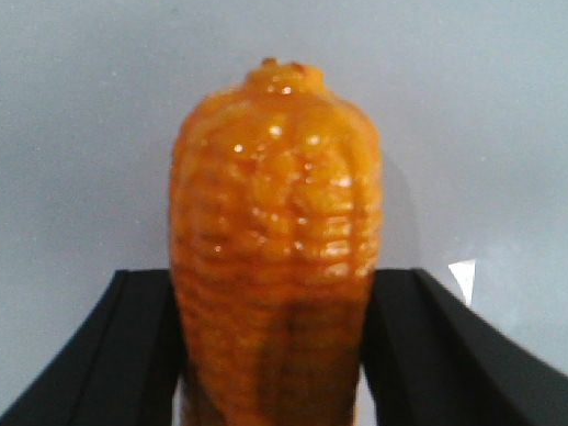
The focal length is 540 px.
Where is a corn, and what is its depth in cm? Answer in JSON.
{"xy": [275, 181], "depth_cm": 9.2}
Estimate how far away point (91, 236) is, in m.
0.147
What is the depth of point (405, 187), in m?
0.136
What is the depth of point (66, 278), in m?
0.150
